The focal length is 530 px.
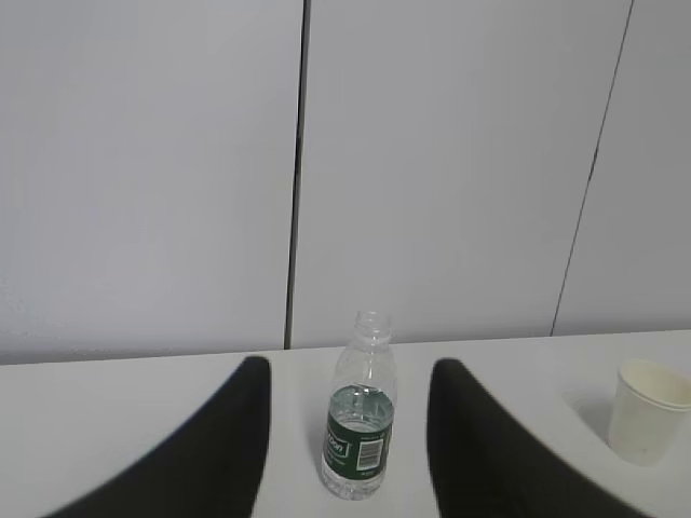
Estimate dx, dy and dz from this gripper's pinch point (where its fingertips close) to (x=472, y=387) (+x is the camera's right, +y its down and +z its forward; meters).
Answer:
(0.022, -0.003, -0.018)

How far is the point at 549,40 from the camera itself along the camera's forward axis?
0.620 meters

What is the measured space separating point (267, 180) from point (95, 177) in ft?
0.587

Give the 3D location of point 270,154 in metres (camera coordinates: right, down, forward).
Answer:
(-0.084, -0.096, 0.593)

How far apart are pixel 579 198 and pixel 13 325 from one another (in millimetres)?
717

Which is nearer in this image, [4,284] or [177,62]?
[177,62]

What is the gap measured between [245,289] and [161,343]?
0.123 meters

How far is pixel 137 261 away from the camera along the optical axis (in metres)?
0.609

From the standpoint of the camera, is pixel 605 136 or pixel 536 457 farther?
pixel 605 136

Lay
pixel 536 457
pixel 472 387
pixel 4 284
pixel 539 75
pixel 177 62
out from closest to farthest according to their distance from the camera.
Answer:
1. pixel 536 457
2. pixel 472 387
3. pixel 177 62
4. pixel 4 284
5. pixel 539 75

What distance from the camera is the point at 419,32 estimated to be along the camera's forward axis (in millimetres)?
578

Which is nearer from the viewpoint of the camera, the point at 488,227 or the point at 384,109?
the point at 384,109

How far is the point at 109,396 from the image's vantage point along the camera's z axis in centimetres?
57.1

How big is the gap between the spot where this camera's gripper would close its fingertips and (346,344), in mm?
607

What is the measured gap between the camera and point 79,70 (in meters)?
0.523

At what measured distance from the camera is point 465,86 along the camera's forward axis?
0.616 metres

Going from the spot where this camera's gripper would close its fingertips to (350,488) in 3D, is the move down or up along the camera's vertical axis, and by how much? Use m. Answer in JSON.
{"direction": "down", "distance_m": 0.183}

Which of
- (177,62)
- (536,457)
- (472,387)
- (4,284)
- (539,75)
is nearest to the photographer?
(536,457)

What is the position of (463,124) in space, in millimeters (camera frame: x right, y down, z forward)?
(141, -138, 634)

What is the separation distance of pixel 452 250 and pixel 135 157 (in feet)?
1.320

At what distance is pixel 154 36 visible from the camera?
525 millimetres

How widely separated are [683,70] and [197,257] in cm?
65.1

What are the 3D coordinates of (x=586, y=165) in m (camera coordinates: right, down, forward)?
(0.317, -0.098, 0.702)

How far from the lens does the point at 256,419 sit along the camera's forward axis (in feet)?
0.328

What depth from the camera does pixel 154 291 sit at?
2.058 feet

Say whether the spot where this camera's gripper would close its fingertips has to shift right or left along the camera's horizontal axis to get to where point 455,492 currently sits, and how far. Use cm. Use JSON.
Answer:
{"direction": "right", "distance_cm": 1.8}

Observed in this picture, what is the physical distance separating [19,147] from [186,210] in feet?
0.560
